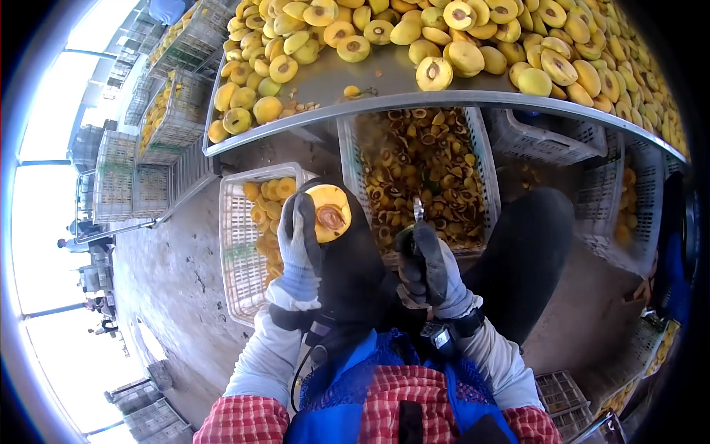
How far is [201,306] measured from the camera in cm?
125.4

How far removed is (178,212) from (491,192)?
1843mm

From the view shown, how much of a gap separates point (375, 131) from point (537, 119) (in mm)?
489

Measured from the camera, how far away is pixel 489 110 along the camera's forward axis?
54.9cm

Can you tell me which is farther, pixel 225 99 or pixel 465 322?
pixel 225 99

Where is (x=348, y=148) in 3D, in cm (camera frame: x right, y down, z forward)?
(-1.2, -20.2, 54.3)

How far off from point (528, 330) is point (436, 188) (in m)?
0.411

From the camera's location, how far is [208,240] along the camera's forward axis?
115.6 centimetres

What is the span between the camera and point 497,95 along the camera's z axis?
0.253 m

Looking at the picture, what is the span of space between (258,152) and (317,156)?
0.336 m

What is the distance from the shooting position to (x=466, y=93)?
27.1 cm

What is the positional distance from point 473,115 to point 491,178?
0.161 m

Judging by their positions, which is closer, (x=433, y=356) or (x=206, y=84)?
(x=433, y=356)

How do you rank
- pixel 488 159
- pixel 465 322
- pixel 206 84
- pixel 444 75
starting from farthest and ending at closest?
pixel 206 84
pixel 488 159
pixel 444 75
pixel 465 322

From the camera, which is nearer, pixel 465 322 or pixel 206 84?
pixel 465 322

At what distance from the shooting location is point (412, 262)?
0.909 feet

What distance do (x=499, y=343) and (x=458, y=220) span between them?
0.365m

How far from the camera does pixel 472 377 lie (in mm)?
210

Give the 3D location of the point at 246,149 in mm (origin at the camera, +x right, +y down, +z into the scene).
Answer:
(-517, -389, 968)

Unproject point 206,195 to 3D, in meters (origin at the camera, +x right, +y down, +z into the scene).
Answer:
(-0.894, -0.213, 1.171)

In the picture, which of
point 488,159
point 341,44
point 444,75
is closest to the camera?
point 444,75

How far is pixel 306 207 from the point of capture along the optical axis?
0.264 m

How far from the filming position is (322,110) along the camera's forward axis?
1.149ft
